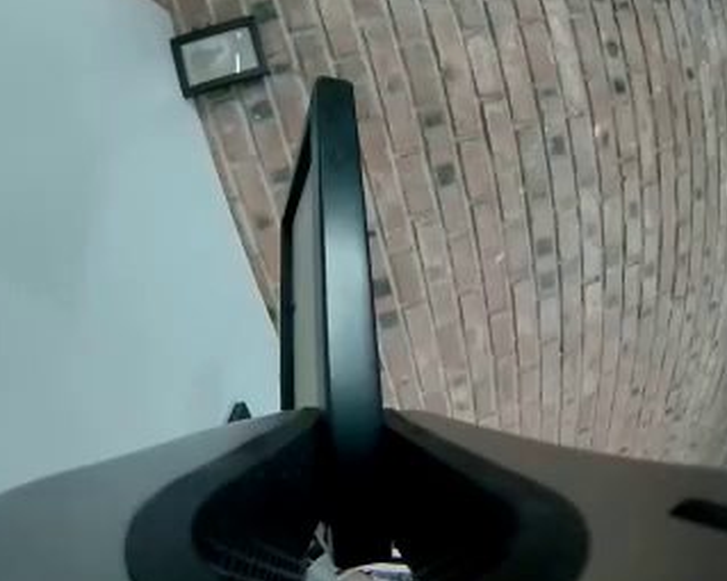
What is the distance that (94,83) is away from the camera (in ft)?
0.866

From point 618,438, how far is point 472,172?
3.318 ft

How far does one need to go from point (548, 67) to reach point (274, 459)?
2.423 ft

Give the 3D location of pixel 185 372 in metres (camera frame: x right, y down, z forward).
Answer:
(-0.196, 0.096, 0.357)

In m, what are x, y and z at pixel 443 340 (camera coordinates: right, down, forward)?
(0.173, 0.110, 0.747)

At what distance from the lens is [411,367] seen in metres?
0.771

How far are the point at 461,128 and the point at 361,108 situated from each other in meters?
0.185

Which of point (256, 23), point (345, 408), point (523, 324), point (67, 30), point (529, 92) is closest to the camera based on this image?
point (345, 408)

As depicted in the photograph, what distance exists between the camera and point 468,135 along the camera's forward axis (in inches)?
22.69

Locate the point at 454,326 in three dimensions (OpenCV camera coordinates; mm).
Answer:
(195, 80, 735)

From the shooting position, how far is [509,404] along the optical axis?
33.18 inches

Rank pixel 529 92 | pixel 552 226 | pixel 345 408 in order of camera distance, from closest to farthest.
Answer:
pixel 345 408 < pixel 529 92 < pixel 552 226

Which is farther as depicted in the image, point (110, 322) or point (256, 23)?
point (256, 23)

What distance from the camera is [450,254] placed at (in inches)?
26.24

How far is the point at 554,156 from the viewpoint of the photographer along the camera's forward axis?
1.963ft

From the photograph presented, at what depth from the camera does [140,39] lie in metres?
0.352

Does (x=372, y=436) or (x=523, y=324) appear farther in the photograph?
(x=523, y=324)

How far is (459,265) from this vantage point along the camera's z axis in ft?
2.223

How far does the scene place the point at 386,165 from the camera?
0.589 meters

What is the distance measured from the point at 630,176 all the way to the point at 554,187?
0.657 ft

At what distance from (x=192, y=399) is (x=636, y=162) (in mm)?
911

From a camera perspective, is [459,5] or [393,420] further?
[459,5]

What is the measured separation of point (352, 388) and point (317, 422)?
0.014 m
